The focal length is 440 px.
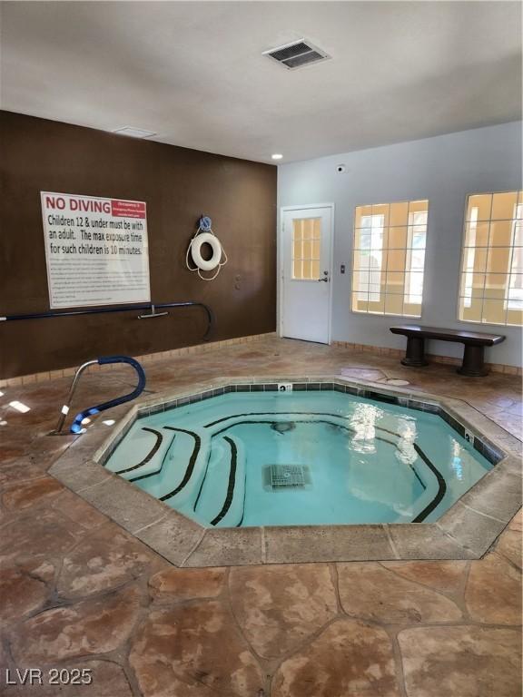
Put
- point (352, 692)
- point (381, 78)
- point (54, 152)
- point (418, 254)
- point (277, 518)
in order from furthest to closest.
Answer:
point (418, 254) → point (54, 152) → point (381, 78) → point (277, 518) → point (352, 692)

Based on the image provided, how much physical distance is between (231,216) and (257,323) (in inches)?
64.5

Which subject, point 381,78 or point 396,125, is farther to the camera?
point 396,125

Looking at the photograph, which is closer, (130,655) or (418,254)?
(130,655)

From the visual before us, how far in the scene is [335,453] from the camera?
349 cm

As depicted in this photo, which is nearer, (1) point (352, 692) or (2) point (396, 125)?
(1) point (352, 692)

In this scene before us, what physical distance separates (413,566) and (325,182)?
536 centimetres

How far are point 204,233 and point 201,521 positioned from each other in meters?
4.07

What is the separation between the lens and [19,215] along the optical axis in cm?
423

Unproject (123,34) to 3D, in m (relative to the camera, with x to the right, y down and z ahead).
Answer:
(-0.84, -1.90, 2.66)

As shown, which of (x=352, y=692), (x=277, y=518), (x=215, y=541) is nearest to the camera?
(x=352, y=692)

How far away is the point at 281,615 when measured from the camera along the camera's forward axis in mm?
1567

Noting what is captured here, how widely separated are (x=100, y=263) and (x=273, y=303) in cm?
294

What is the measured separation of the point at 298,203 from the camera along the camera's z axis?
649 centimetres

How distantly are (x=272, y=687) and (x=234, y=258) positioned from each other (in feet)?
18.2

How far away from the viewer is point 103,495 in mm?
2373

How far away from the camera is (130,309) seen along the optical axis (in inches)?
202

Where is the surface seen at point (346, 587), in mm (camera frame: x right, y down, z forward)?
(330, 929, 1706)

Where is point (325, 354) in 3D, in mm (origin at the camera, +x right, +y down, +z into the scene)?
(857, 79, 5883)

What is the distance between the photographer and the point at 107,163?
4.79 m

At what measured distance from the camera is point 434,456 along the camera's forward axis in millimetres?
3346

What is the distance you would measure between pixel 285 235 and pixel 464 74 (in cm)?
367

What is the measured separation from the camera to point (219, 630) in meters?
1.51
